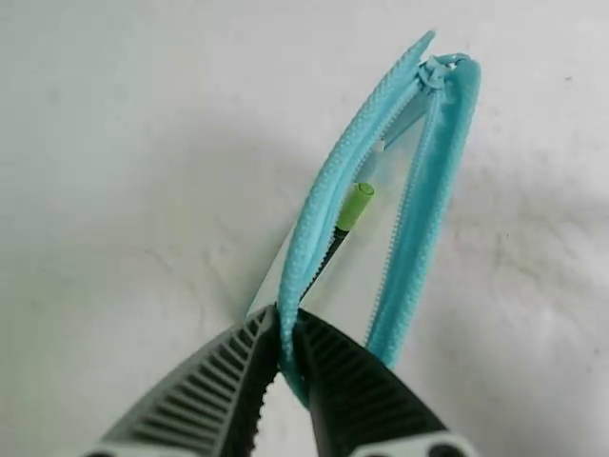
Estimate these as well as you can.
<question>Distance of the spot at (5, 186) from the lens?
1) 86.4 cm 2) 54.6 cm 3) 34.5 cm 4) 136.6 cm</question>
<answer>3) 34.5 cm</answer>
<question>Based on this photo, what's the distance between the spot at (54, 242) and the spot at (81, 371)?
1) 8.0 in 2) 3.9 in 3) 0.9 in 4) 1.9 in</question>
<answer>2) 3.9 in</answer>
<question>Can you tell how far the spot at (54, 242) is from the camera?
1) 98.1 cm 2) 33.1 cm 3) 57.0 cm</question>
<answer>2) 33.1 cm</answer>
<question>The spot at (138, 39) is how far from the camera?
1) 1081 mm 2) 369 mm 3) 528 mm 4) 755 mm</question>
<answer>2) 369 mm</answer>
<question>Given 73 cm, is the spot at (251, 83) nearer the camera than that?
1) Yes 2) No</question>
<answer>1) Yes</answer>
